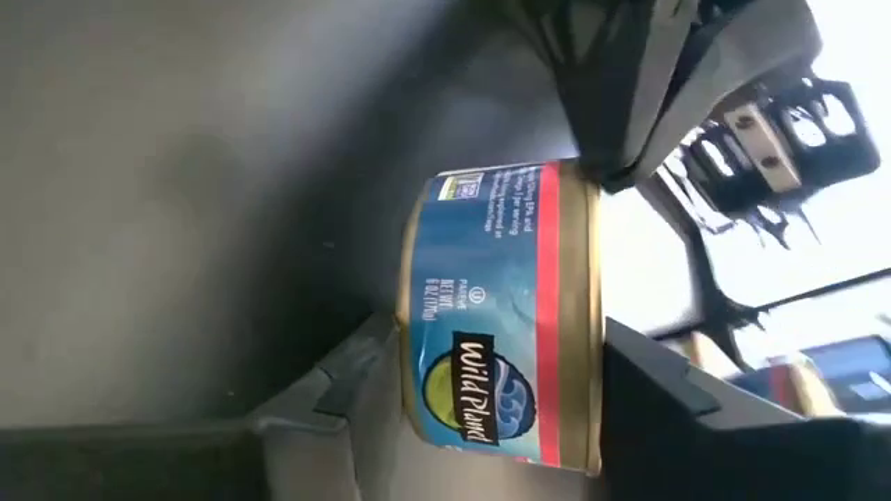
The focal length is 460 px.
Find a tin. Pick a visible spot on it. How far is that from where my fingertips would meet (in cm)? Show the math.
Where the fingertips would meet: at (500, 329), depth ≈ 10.9 cm
Tin: at (504, 313), depth ≈ 8.9 cm
Ahead = object depth - fingertip depth = 8.9 - 10.9 = -2.0 cm
Right of the fingertips ≈ -0.1 cm
Down from the fingertips ≈ -0.6 cm
Distance = sqrt(ahead^2 + right^2 + down^2) = sqrt((-2.0)^2 + (-0.1)^2 + (-0.6)^2) = 2.1 cm
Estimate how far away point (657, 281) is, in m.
0.395
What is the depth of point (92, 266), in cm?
10.4
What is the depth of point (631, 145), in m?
0.091
